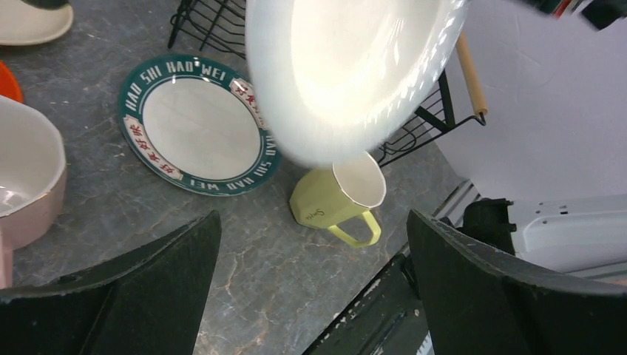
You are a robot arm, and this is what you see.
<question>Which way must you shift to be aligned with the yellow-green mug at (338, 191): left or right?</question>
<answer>right</answer>
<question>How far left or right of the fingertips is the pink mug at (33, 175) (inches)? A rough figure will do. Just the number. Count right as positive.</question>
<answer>-8</answer>
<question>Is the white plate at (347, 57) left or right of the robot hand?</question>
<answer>right</answer>
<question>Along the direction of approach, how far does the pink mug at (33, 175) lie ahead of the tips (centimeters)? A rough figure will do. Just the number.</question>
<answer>8</answer>
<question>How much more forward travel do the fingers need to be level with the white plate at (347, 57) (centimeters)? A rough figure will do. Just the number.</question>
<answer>10</answer>
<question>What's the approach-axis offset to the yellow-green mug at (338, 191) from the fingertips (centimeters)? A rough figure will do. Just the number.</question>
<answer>13</answer>
